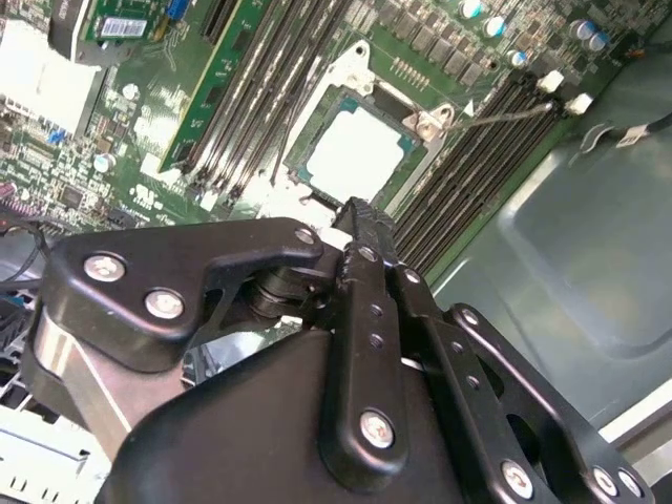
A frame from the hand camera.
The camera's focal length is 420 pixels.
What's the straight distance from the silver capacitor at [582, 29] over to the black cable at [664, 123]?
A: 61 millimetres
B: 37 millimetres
A
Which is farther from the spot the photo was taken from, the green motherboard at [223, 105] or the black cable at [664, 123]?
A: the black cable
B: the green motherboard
B
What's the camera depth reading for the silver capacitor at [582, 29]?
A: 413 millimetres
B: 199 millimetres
B
